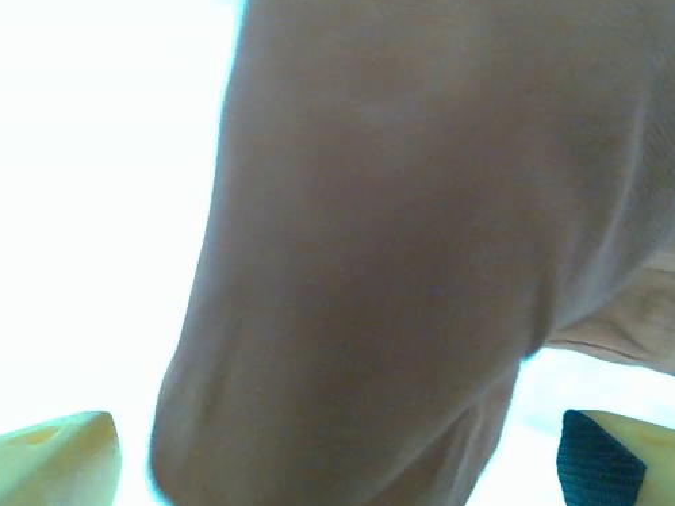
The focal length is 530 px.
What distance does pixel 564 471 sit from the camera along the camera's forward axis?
0.309 feet

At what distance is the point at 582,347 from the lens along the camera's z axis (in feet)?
0.59

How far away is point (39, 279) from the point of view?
240 millimetres

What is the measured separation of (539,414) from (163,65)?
0.20 metres

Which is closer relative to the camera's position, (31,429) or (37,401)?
(31,429)

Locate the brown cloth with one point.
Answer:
(449, 217)

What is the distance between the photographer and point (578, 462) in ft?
0.29

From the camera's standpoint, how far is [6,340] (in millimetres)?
256

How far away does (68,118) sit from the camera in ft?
0.70

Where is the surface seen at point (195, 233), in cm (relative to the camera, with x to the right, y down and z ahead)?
(-5.7, -0.8, 21.6)

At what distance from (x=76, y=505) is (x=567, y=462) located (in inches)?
3.17

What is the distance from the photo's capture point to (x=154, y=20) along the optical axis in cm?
19.3

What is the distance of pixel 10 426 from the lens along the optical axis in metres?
0.27

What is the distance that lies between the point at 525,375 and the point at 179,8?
187 mm

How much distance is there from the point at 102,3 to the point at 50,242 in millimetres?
104

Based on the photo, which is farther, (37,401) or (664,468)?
(37,401)

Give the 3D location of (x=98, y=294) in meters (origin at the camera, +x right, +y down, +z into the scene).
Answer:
(-0.106, 0.018, 0.236)

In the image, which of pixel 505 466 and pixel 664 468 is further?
pixel 505 466
